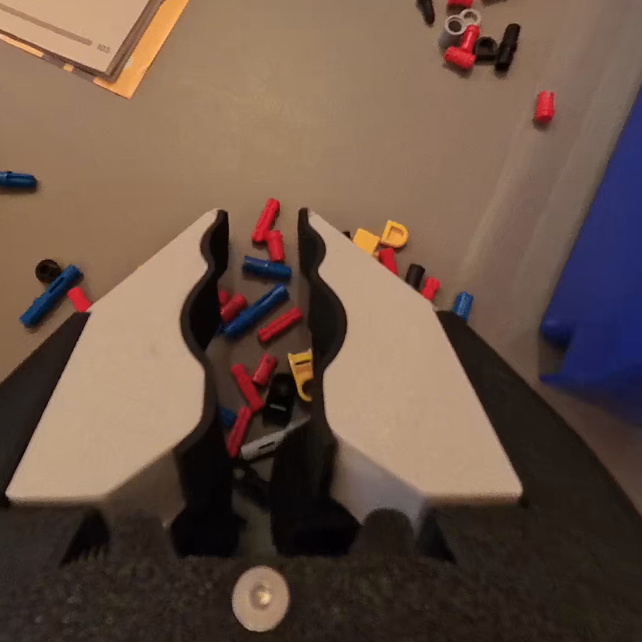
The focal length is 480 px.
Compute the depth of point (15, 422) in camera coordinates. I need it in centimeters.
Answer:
~7.0 centimeters.
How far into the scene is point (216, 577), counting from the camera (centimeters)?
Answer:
~5.4 centimeters.
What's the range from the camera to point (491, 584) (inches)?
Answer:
~2.2 inches.
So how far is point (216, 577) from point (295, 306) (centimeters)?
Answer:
~10.8 centimeters.
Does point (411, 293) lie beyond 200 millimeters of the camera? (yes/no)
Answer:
No.
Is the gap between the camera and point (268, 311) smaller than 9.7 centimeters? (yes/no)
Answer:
No.
